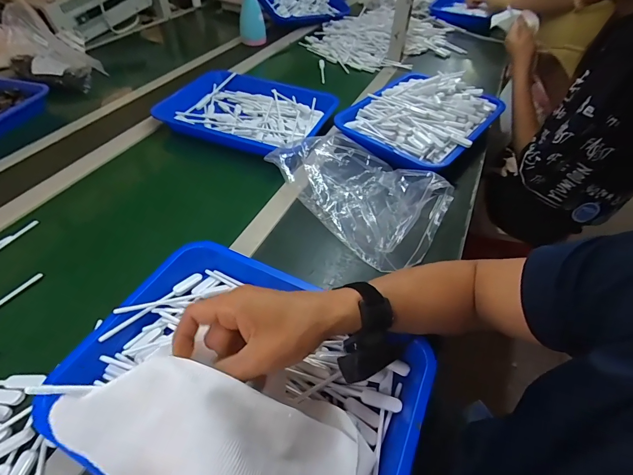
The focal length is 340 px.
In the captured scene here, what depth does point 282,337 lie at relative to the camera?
28.9cm

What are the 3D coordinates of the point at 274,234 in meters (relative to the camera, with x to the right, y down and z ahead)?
(-0.068, -0.005, 0.543)

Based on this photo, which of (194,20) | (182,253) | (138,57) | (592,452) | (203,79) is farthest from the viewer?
(194,20)

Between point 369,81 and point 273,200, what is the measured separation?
0.657 meters

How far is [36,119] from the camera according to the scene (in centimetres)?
76.7

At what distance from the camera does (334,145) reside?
2.120 ft

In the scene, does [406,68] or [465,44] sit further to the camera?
[465,44]

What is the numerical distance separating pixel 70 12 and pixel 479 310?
1.293 meters

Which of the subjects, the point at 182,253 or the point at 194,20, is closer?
the point at 182,253

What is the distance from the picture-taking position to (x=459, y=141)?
0.672m

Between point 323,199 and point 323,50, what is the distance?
759 millimetres

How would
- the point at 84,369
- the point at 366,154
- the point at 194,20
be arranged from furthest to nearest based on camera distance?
the point at 194,20
the point at 366,154
the point at 84,369

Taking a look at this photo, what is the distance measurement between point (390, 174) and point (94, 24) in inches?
41.74

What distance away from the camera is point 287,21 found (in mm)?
1164

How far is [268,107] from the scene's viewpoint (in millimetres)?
788

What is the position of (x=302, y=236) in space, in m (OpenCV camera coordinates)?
(-0.023, -0.002, 0.552)

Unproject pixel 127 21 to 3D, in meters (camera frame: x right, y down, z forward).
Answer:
(-0.640, -0.728, 1.136)

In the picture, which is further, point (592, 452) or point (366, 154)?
point (366, 154)

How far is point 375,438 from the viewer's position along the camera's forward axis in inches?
14.06

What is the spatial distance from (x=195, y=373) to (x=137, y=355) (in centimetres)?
18.6

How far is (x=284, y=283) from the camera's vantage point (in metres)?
0.444

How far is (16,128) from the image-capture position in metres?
0.730

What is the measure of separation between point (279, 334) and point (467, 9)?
5.864ft
